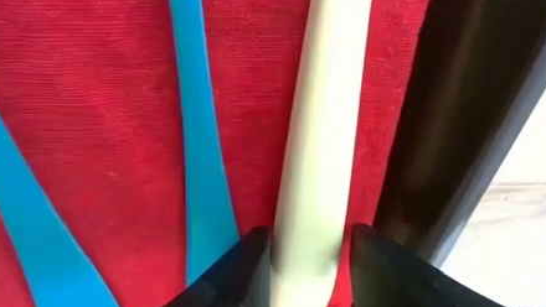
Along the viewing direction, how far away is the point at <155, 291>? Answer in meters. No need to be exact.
approximately 0.11 m
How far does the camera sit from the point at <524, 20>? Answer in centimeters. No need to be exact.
approximately 8 cm
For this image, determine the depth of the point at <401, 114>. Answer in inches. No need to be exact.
approximately 4 in
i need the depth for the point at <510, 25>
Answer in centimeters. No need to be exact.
approximately 8 cm
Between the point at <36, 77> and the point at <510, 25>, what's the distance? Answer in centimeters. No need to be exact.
approximately 9 cm
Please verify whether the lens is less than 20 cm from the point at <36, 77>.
yes
